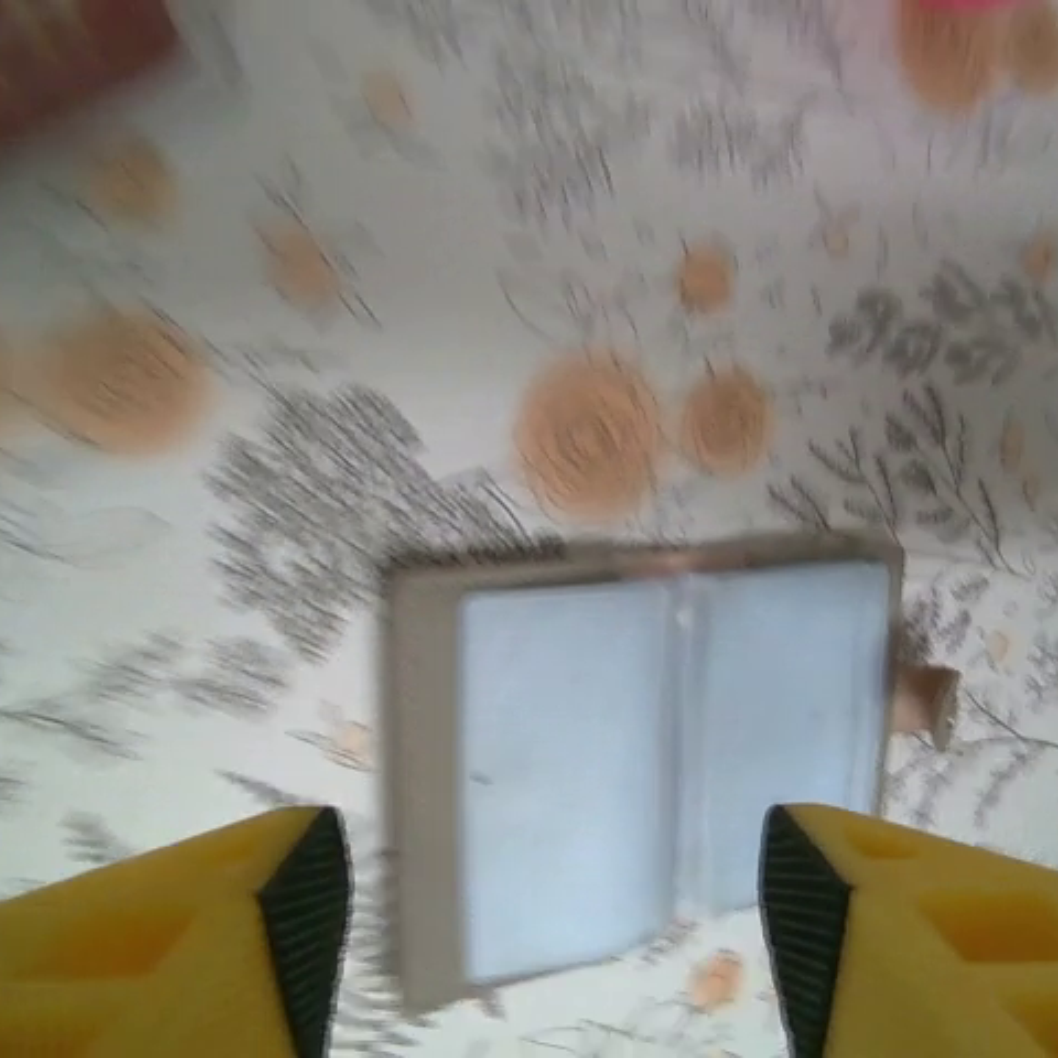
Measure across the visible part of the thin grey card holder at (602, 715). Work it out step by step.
True span: about 10.8 cm
Edge pixels: (636, 549), (660, 931)
Span in the image = sqrt((660 - 636)^2 + (931 - 549)^2) = 383 px
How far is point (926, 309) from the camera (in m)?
0.26
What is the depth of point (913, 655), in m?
0.27
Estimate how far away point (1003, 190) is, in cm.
27.4
